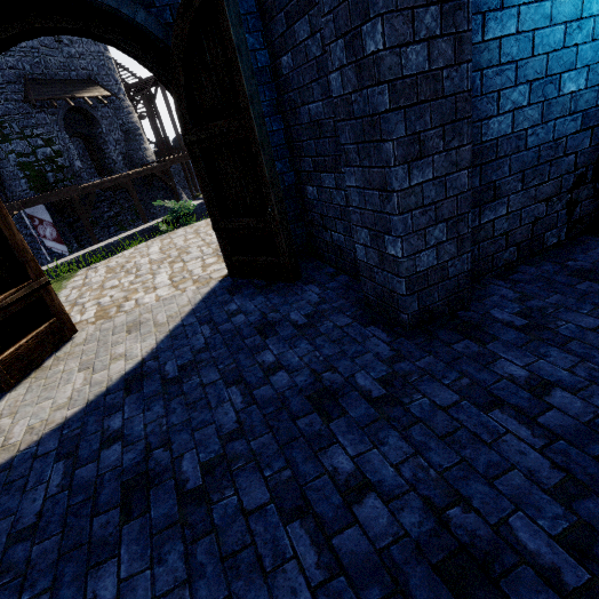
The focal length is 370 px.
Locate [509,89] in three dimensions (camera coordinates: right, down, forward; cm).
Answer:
(188, -187, 343)

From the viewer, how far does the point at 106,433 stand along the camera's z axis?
10.2 feet

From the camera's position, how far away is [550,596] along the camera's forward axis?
1504 millimetres

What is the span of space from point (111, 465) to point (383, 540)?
210cm

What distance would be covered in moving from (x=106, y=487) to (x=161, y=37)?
4911 mm

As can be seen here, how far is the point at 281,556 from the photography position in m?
1.88

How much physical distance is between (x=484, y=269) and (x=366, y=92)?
2294 mm

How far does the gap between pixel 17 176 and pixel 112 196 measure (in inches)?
205

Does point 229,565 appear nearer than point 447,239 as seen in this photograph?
Yes

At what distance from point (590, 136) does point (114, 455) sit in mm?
5577

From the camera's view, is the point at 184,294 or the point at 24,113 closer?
the point at 184,294

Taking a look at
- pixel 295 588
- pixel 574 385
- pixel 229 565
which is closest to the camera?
pixel 295 588

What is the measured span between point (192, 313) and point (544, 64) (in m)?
4.65

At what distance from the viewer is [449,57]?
2772 millimetres

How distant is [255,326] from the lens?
14.1 feet

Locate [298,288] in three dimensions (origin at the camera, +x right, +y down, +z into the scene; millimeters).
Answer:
(-14, -130, 5001)

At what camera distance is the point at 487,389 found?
2.64 m

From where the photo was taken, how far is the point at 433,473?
6.98 ft

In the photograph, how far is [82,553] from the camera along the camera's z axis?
213cm

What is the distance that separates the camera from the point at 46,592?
1957 mm

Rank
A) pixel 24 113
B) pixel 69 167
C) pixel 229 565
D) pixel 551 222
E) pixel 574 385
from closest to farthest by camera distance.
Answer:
pixel 229 565
pixel 574 385
pixel 551 222
pixel 24 113
pixel 69 167

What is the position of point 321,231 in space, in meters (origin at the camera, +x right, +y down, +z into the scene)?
(0.31, -0.95, 5.30)

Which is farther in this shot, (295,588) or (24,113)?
(24,113)
